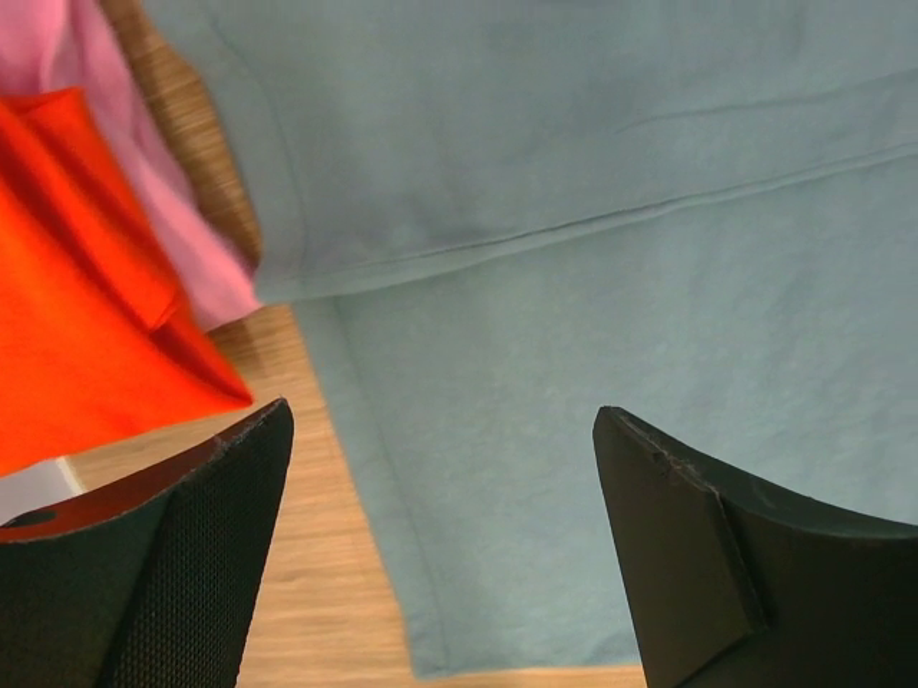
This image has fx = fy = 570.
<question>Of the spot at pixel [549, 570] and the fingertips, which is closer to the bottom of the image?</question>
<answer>The spot at pixel [549, 570] is closer to the bottom edge than the fingertips.</answer>
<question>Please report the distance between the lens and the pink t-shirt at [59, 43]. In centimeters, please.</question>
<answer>19.6 centimeters from the camera.</answer>
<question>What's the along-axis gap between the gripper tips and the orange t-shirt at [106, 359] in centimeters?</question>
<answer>Roughly 5.3 centimeters.</answer>
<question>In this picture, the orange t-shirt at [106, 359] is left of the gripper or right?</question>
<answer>Should be left.</answer>
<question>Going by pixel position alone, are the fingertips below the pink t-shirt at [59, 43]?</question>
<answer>Yes.</answer>
